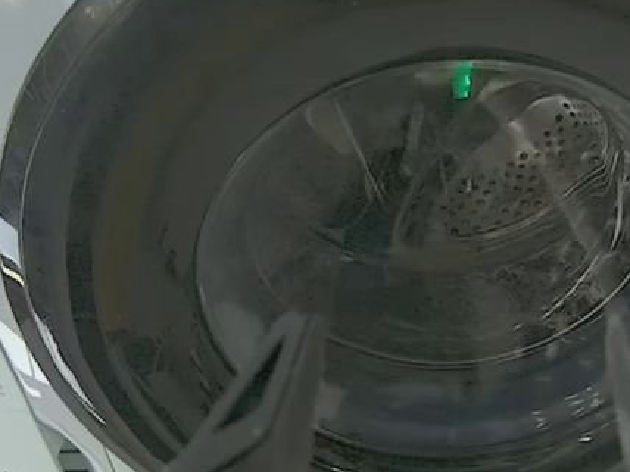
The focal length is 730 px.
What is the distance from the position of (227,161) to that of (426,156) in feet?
0.39

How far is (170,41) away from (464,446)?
0.35 meters

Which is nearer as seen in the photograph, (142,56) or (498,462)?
(142,56)

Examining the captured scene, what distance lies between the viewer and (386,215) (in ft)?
1.48

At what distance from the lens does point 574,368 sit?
19.57 inches

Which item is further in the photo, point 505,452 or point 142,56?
point 505,452

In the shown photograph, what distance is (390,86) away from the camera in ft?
1.27

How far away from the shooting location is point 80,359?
0.42 metres

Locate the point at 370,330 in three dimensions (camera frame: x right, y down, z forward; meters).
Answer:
(0.038, 0.065, 0.500)

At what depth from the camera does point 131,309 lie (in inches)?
16.44

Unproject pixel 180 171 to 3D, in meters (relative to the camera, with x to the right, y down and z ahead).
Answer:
(-0.063, -0.030, 0.371)

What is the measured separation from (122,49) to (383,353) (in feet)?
0.89

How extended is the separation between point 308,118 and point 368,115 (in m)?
0.03

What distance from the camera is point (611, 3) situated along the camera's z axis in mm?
290

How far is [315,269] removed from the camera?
1.533 ft

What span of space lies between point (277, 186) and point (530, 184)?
5.96 inches

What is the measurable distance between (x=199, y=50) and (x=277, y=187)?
4.20 inches

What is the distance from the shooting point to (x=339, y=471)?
511 mm

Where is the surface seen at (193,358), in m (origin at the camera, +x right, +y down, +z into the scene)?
(-0.071, 0.073, 0.451)

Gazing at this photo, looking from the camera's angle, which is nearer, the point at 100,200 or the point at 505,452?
the point at 100,200

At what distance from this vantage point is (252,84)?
0.34 m
